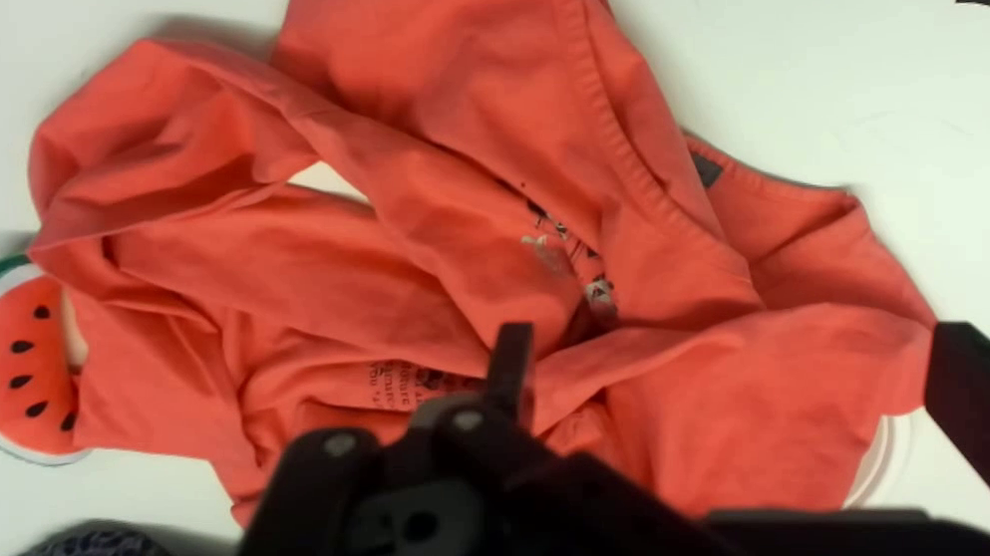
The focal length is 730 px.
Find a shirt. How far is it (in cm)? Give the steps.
Pixel: (464, 24)
Endpoints: (39, 215), (855, 197)
Apparent size = sqrt((855 - 39)^2 + (215 - 197)^2) = 816 px
Actual size: about 37.7 cm
Depth = focal length * actual size / apparent size = 730 * 37.7 / 816 = 33.7 cm
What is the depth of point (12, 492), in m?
0.494
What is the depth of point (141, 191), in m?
0.344
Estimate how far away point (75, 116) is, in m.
0.354
